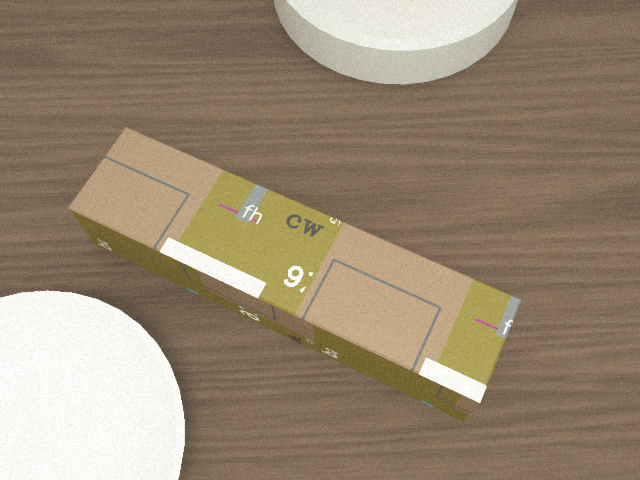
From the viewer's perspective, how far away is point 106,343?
1.022ft

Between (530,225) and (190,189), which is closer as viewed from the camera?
(190,189)

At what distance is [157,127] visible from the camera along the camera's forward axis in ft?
1.231

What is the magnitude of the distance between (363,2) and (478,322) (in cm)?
17.6

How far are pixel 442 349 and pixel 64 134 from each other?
8.89 inches

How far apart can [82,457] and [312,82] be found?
0.218m

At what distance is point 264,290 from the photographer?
0.965ft

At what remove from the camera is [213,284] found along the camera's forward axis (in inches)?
12.09

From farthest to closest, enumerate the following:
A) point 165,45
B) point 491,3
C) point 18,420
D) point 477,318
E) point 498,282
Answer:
point 165,45, point 491,3, point 498,282, point 18,420, point 477,318

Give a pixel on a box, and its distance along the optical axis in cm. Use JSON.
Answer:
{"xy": [298, 272], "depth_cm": 29.7}

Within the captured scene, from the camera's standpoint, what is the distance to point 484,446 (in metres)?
0.305

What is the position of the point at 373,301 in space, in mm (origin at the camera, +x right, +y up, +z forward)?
(22, -25, 291)

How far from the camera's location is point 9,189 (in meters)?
0.361

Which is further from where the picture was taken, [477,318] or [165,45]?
[165,45]

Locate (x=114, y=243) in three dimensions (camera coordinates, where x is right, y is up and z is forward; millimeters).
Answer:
(-93, -2, 326)

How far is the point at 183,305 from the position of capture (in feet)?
1.095

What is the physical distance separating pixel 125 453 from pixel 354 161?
0.575 feet

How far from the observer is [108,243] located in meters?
0.331
